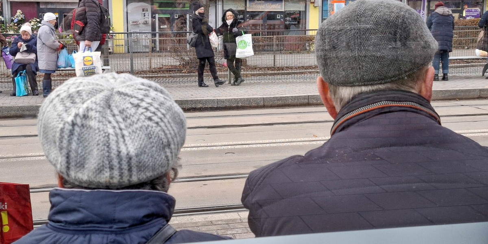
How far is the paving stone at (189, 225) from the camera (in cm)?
238.1
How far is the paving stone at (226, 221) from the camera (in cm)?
242.6
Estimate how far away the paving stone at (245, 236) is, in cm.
169.5
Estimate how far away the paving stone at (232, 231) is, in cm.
196.0
